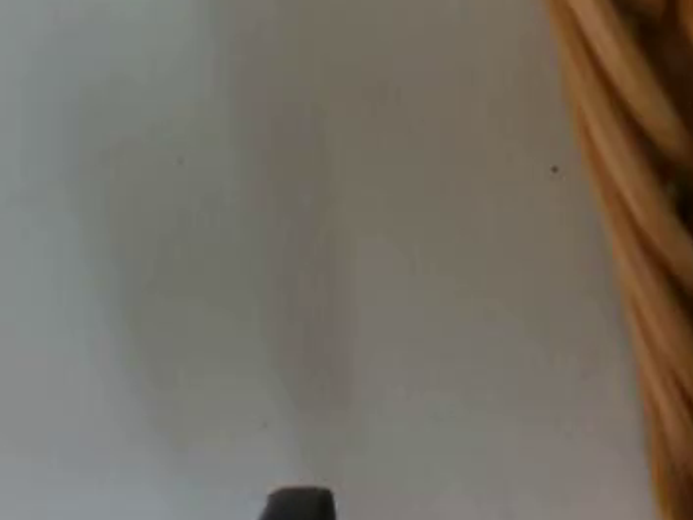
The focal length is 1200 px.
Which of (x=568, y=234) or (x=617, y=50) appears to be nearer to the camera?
(x=617, y=50)

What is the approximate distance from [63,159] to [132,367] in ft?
0.089

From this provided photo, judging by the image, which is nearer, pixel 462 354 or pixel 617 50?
pixel 617 50

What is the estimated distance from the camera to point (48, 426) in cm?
14.9

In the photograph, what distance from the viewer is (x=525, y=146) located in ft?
0.532

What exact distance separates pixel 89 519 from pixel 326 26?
6.9 cm

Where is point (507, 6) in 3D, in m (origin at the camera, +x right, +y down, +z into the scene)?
(0.022, -0.034, 0.161)

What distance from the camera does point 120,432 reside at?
15.1 cm

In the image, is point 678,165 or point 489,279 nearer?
point 678,165

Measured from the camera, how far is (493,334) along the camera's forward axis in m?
0.163

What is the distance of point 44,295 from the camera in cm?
14.8

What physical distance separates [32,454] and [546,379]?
0.223 ft

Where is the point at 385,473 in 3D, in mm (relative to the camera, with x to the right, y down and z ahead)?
(5, 28, 160)

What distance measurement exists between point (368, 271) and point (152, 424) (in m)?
0.034

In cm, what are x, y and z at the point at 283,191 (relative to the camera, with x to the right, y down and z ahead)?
(-0.8, -0.9, 15.5)

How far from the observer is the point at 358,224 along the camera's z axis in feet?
0.517

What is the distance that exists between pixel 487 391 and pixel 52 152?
0.213 ft

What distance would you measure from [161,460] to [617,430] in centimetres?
6.3

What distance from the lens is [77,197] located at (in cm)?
14.9

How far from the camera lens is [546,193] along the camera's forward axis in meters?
0.164

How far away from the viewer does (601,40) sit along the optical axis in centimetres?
13.5
